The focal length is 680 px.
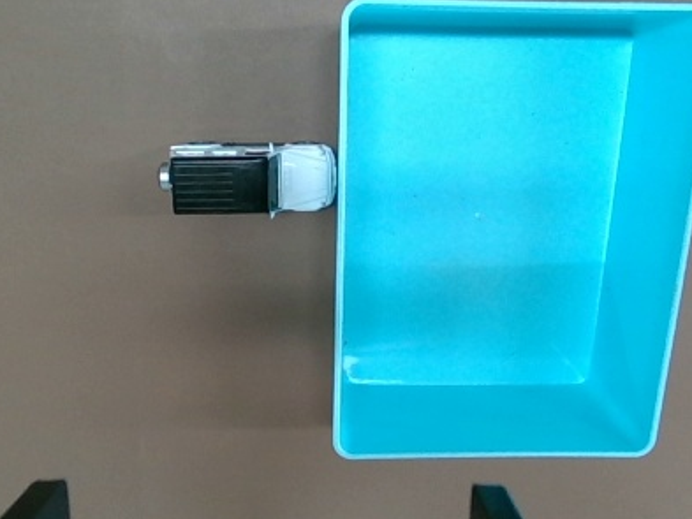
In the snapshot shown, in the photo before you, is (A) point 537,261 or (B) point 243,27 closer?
(B) point 243,27

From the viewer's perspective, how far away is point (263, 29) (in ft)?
1.67

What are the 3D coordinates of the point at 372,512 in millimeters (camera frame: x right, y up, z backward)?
(24, -234, -631)

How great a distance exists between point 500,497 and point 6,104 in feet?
1.65

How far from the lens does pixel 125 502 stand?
0.61 meters

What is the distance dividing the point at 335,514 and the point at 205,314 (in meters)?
0.23

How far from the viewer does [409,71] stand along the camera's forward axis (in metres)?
0.53

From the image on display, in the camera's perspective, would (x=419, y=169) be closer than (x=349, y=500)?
Yes

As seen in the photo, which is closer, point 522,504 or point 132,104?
point 132,104

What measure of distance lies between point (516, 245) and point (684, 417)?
23.2 cm

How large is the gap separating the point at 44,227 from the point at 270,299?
0.628ft

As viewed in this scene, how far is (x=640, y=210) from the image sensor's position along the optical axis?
52.1cm

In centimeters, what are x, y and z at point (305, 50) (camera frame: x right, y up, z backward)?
(-3.1, 15.9, -51.5)

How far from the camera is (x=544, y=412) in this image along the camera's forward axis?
561 millimetres

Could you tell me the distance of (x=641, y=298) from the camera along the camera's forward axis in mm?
519

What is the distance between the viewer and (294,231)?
1.819ft

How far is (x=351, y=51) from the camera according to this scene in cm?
51.8

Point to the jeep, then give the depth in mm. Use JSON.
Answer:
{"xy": [245, 182], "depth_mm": 492}
